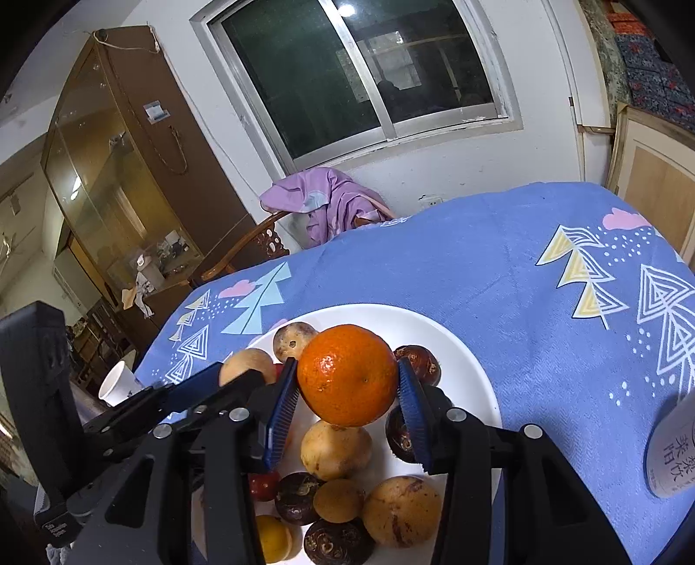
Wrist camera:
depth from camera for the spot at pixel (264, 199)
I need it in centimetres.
97.3 centimetres
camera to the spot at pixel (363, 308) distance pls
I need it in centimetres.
24.0 centimetres
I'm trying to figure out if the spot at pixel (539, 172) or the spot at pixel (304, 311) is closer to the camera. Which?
The spot at pixel (304, 311)
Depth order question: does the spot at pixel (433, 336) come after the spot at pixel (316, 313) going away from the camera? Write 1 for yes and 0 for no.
0
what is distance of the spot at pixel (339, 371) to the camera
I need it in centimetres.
9.9 centimetres
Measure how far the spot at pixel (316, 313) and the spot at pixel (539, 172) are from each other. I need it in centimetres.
121.0 centimetres
